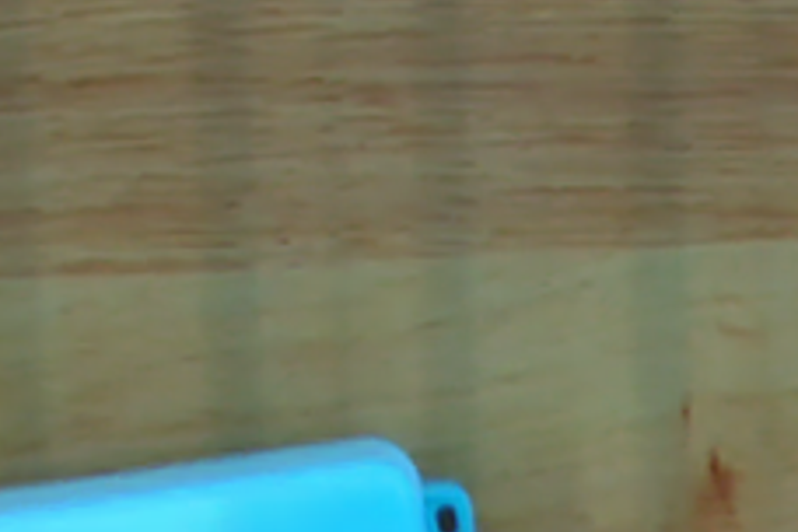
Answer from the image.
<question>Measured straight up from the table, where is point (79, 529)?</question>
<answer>0.027 metres.</answer>
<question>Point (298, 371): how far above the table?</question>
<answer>0.000 metres.</answer>
